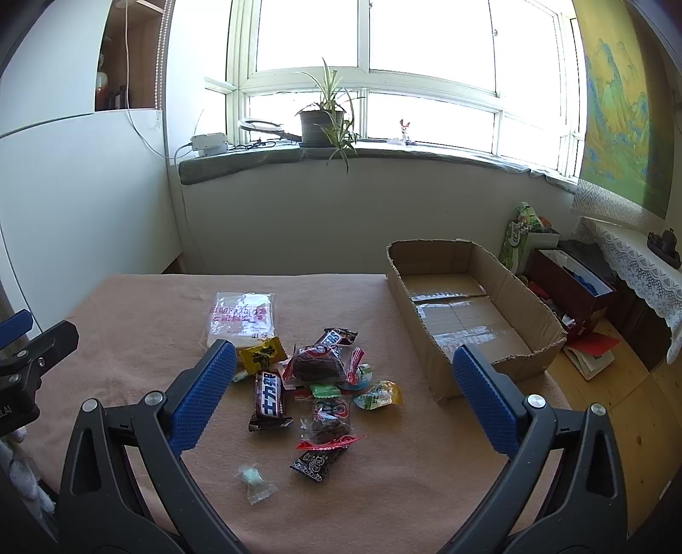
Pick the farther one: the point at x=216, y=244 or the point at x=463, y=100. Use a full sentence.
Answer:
For the point at x=216, y=244 versus the point at x=463, y=100, the deeper object is the point at x=463, y=100.
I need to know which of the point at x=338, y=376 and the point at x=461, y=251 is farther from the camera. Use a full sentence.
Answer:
Between the point at x=338, y=376 and the point at x=461, y=251, the object deeper in the scene is the point at x=461, y=251.
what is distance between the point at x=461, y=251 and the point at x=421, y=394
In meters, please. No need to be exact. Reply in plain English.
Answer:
Straight-line distance, the point at x=461, y=251 to the point at x=421, y=394: 0.28 meters.
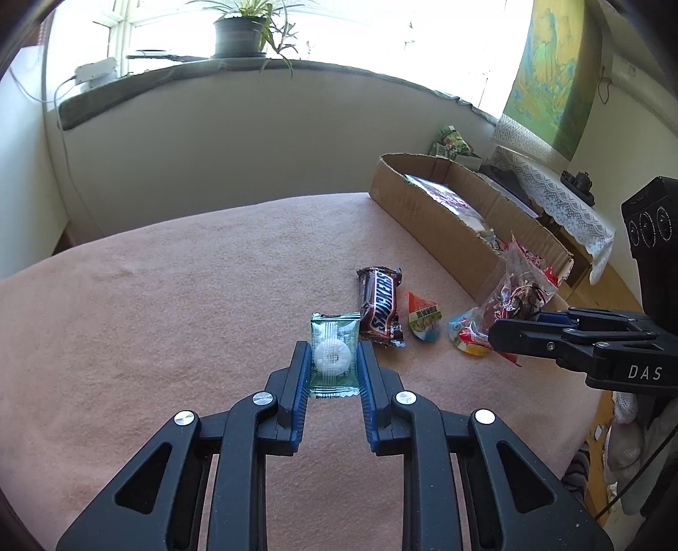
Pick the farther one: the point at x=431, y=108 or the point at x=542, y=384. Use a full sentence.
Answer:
For the point at x=431, y=108 versus the point at x=542, y=384, the deeper object is the point at x=431, y=108.
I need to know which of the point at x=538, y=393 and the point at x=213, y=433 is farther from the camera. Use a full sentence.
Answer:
Between the point at x=538, y=393 and the point at x=213, y=433, the object deeper in the scene is the point at x=538, y=393.
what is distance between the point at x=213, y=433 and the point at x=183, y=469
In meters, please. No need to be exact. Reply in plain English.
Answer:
Straight-line distance, the point at x=213, y=433 to the point at x=183, y=469: 0.02 meters.
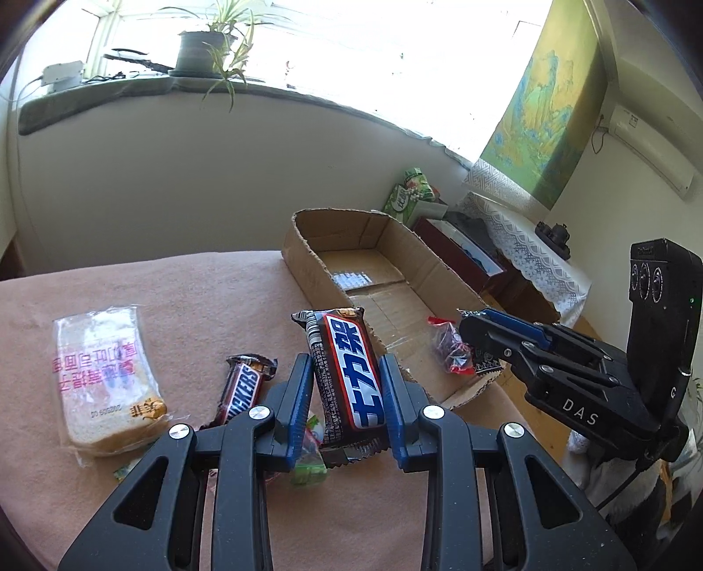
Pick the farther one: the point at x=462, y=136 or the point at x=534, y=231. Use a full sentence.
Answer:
For the point at x=462, y=136 versus the point at x=534, y=231, the deeper object is the point at x=534, y=231.
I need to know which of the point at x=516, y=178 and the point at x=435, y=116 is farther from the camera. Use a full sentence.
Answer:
Between the point at x=516, y=178 and the point at x=435, y=116, the object deeper in the scene is the point at x=435, y=116.
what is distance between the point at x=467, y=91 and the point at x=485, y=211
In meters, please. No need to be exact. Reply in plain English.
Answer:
Straight-line distance, the point at x=467, y=91 to the point at x=485, y=211: 0.68 meters.
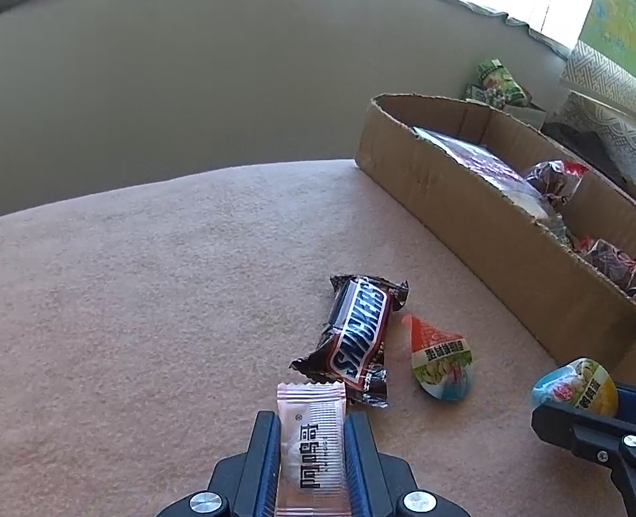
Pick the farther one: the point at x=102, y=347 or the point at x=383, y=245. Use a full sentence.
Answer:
For the point at x=102, y=347 versus the point at x=383, y=245, the deeper object is the point at x=383, y=245.
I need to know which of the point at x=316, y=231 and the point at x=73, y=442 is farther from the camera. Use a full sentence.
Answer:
Between the point at x=316, y=231 and the point at x=73, y=442, the object deeper in the scene is the point at x=316, y=231.
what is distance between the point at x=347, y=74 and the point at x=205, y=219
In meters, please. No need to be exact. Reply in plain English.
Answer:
Straight-line distance, the point at x=347, y=74 to the point at x=205, y=219: 0.58 meters.
